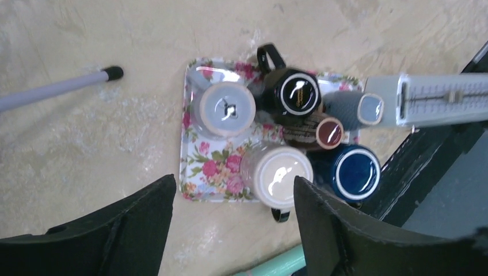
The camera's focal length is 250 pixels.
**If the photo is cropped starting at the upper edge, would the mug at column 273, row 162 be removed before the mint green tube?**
Yes

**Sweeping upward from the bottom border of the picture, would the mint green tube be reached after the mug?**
No

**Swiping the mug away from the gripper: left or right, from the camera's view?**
Right

